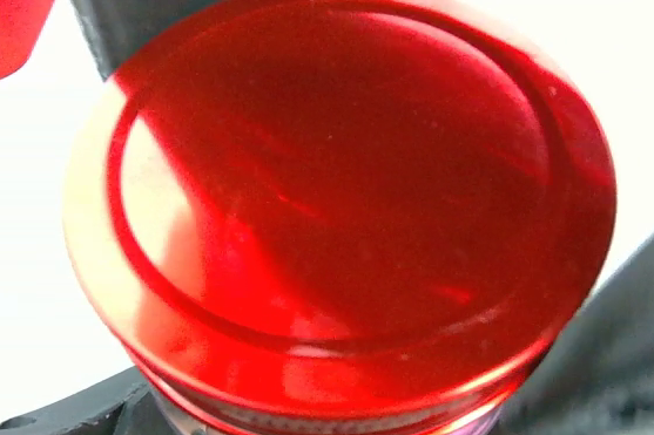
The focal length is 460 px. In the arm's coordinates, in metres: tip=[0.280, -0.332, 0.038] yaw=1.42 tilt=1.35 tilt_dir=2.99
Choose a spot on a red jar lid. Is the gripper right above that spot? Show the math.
Red jar lid: at (339, 205)
Spot straight below the gripper: (327, 338)
Offset right in the picture ≈ 0.005 m
Offset up in the picture ≈ -0.018 m, after correcting for the viewing angle (in raw pixels, the point is above the landing spot)
Picture right, in the arm's axes = (cos(yaw), sin(yaw)) = (cos(1.42), sin(1.42)) = (0.150, 0.989)
Picture up, in the arm's axes = (-sin(yaw), cos(yaw)) = (-0.989, 0.150)
Move = offset right × picture right + offset up × picture up = 0.005 × (0.150, 0.989) + (-0.018) × (-0.989, 0.150) = (0.019, 0.002) m
Target = tip + move = (0.280, -0.332) + (0.019, 0.002) = (0.299, -0.330) m
Distance to move = √(0.019² + 0.002²) = 0.019 m
Lined up (within 0.02 m)? 0.019 < 0.02, so yes
